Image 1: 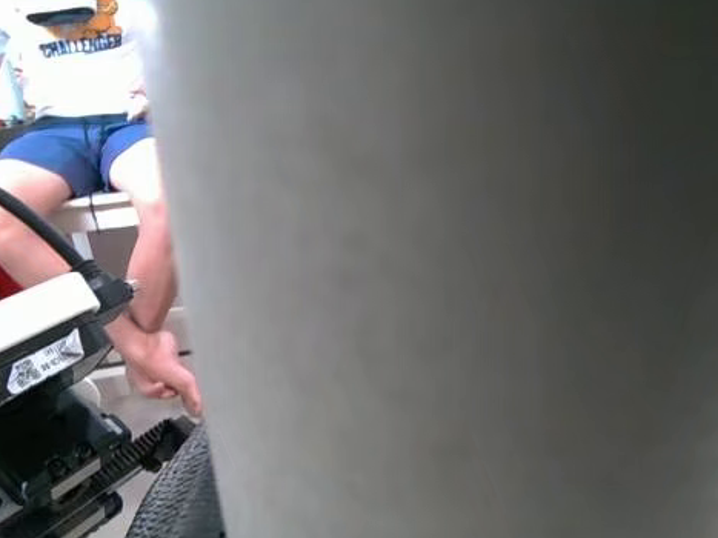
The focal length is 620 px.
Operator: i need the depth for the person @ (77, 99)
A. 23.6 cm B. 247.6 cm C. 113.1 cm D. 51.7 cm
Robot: C
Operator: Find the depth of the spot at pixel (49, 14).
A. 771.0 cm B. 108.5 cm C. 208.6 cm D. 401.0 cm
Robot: B
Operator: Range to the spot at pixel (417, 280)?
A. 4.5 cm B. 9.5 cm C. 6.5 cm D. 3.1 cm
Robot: A
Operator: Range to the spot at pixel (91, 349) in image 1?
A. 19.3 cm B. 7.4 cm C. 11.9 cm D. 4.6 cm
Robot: A
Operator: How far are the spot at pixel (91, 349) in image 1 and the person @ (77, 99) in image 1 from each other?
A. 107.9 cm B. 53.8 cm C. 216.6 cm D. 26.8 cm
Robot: A
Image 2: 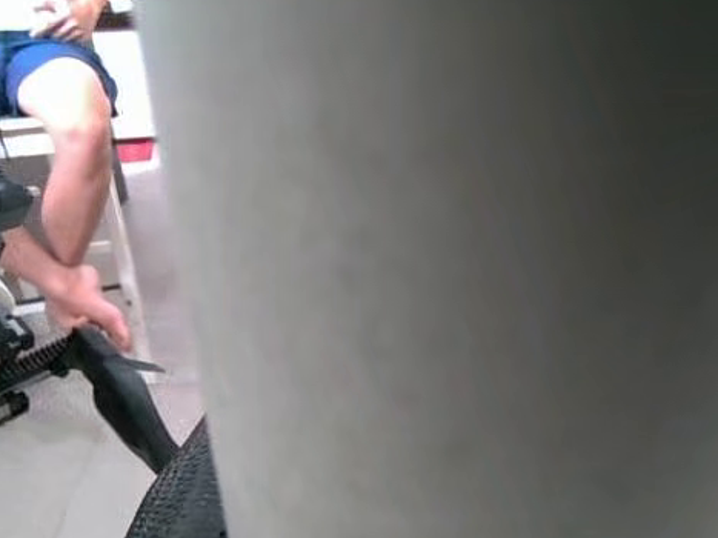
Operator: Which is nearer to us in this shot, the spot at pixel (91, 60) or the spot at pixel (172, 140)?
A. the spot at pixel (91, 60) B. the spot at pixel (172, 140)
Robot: B
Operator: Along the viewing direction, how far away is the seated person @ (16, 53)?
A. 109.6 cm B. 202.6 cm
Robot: A
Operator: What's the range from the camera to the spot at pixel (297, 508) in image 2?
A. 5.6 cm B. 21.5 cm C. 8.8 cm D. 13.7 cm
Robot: A
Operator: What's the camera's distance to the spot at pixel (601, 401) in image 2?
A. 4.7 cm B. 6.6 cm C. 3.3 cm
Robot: A
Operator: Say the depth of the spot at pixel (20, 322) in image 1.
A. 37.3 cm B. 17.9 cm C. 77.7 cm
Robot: B
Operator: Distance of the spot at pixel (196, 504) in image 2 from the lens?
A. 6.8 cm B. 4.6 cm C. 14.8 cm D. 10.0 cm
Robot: A
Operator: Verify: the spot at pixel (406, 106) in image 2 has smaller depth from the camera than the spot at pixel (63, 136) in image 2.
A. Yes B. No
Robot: A
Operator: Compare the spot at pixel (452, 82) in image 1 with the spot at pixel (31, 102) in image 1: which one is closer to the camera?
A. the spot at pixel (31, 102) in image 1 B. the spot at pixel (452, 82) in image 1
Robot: B
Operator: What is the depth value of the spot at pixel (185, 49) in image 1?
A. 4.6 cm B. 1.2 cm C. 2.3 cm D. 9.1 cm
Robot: A
